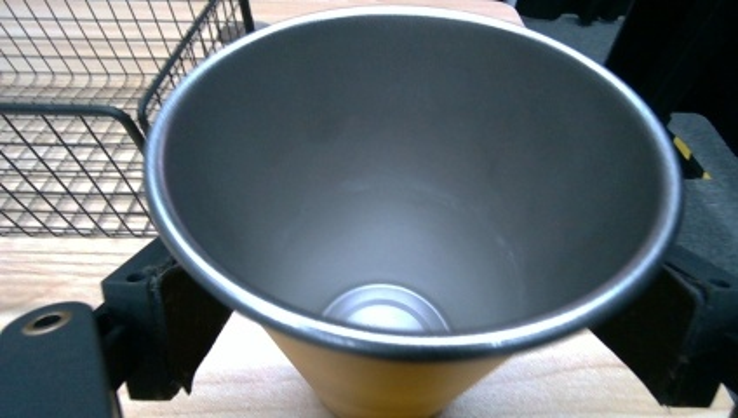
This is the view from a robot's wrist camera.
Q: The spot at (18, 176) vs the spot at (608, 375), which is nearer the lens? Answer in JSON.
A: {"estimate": "spot at (608, 375)"}
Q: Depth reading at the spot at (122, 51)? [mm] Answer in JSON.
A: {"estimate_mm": 302}
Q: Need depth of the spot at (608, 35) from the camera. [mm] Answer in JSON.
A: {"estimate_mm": 1659}
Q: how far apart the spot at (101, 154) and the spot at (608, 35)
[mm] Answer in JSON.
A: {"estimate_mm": 2021}
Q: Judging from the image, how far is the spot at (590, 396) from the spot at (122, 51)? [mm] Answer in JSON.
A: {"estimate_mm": 379}
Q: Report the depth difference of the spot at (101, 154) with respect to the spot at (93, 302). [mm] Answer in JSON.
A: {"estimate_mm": 62}
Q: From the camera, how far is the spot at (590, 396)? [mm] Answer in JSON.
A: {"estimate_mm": 139}
